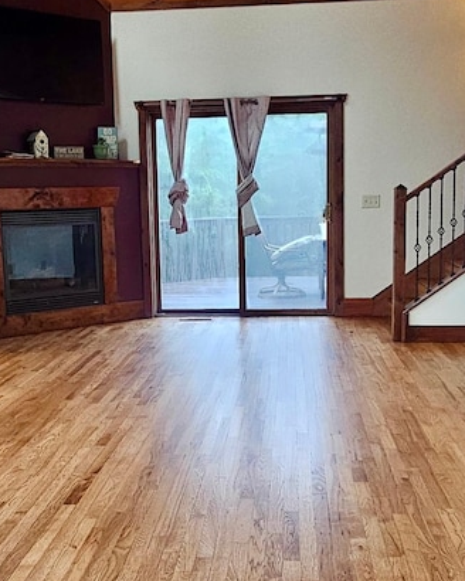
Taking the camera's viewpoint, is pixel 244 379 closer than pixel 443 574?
No

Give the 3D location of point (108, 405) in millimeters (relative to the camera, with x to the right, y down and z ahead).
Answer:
(-759, 707, 4472)

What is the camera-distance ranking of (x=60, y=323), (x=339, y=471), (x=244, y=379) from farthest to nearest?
(x=60, y=323) > (x=244, y=379) > (x=339, y=471)

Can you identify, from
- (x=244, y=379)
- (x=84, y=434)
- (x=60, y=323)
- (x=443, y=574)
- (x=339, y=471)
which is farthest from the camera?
(x=60, y=323)

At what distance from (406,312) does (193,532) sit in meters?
3.89

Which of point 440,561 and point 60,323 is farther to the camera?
point 60,323

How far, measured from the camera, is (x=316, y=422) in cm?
402

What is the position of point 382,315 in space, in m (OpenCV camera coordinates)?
(1.56, 0.26, 7.72)

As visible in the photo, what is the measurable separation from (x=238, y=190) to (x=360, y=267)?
1.49m

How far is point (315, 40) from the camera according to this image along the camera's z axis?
755cm

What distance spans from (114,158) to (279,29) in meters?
2.14

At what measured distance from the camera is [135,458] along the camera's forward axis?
3538 mm

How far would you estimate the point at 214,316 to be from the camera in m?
7.87

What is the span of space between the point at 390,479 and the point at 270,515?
64 centimetres

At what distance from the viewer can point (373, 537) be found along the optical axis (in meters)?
2.65

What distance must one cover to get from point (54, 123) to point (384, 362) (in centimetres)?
393

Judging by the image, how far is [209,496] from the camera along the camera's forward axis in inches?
120

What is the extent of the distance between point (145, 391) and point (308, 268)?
136 inches

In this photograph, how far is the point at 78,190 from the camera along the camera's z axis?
7115 mm

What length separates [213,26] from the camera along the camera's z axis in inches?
299

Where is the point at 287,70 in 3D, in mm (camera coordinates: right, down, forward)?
(555, -2250, 7590)

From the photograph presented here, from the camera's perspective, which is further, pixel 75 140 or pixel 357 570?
pixel 75 140

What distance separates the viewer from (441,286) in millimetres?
6161
